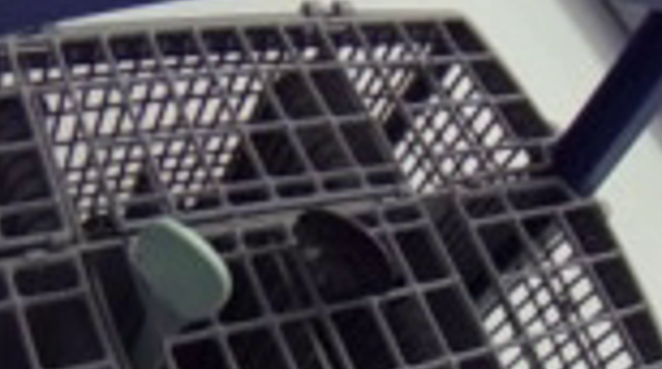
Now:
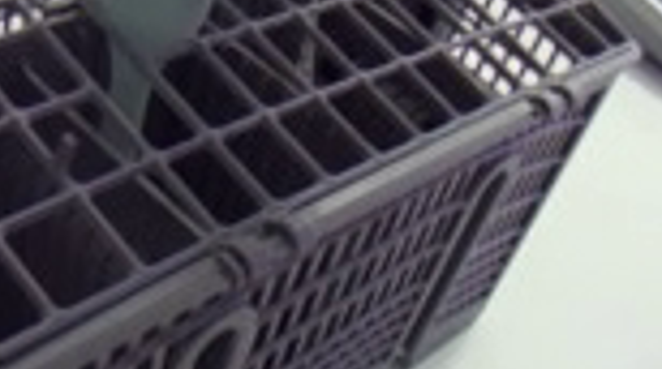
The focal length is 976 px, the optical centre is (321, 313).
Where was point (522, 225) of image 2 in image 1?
out of view
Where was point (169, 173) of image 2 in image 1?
out of view
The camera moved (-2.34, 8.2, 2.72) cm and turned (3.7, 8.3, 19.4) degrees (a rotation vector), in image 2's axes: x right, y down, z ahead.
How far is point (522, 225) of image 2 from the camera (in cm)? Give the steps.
Same point in image 1: out of view, so can't triangulate
Depth: about 31.4 cm
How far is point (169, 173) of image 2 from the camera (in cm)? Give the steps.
Same point in image 1: out of view, so can't triangulate
Depth: about 17.2 cm
